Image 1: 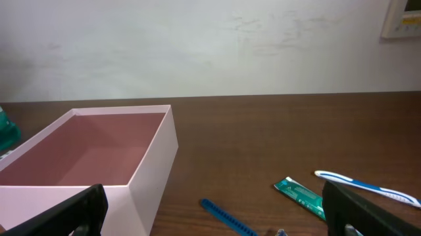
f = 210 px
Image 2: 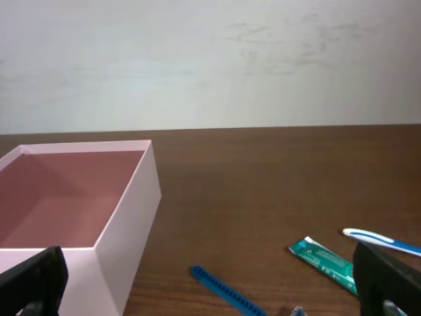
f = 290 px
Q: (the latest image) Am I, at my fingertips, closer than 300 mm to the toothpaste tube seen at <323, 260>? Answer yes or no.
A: yes
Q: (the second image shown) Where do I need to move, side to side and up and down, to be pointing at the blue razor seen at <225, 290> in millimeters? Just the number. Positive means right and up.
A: (+22, -157)
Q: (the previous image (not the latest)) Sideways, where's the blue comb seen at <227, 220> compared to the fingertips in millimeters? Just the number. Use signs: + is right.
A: +23
